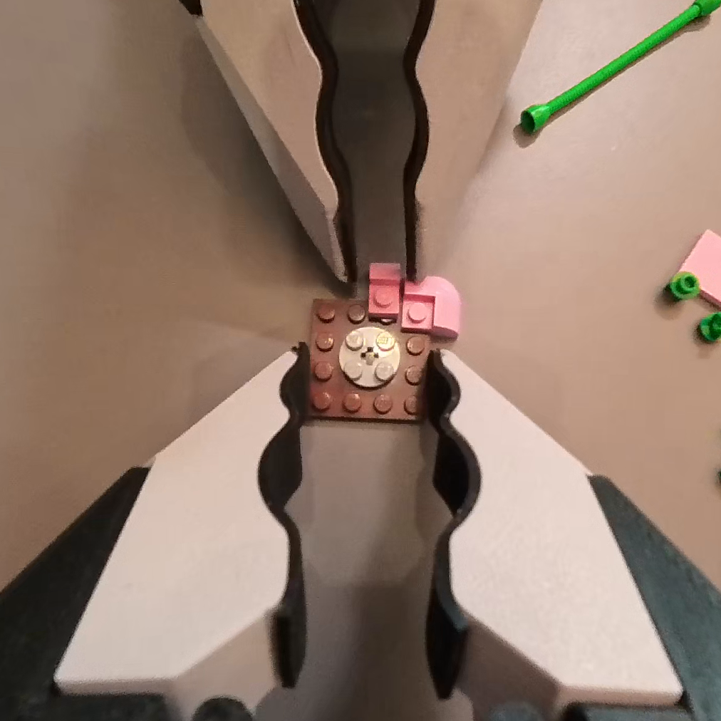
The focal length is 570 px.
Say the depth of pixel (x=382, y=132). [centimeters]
17.2 cm.

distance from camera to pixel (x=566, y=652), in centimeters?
6.3 cm.

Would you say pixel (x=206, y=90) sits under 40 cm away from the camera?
Yes.

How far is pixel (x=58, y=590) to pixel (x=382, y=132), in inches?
5.7 in.

